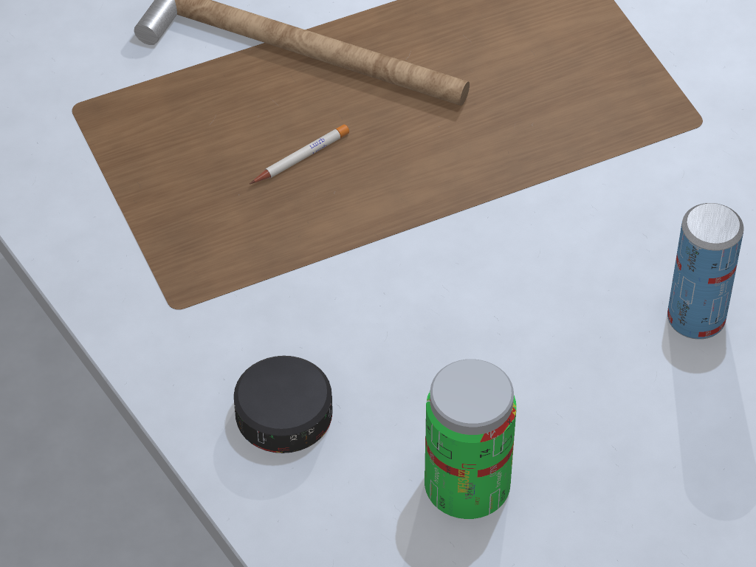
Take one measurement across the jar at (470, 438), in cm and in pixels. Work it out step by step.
True size ≈ 7.2 cm
Opposite edges: (425, 437), (513, 440)
Apparent size = √((513 - 425)² + (440 - 437)²) = 88 px
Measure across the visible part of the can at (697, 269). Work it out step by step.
True size ≈ 5.2 cm
Opposite edges: (675, 266), (735, 275)
Apparent size = √((735 - 675)² + (275 - 266)²) = 61 px
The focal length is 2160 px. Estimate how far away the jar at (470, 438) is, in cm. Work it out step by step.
Distance from the camera = focal length × true size / apparent size = 2160 × 7.2 / 88 = 176.7 cm
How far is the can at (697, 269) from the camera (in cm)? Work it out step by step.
Distance from the camera = focal length × true size / apparent size = 2160 × 5.2 / 61 = 184.1 cm
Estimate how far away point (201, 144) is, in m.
2.095
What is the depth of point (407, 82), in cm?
212.3
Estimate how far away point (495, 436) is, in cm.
173.4
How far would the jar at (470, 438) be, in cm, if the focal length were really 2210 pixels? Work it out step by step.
Distance from the camera = focal length × true size / apparent size = 2210 × 7.2 / 88 = 180.8 cm
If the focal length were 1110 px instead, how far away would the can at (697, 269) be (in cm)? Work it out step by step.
Distance from the camera = focal length × true size / apparent size = 1110 × 5.2 / 61 = 94.6 cm
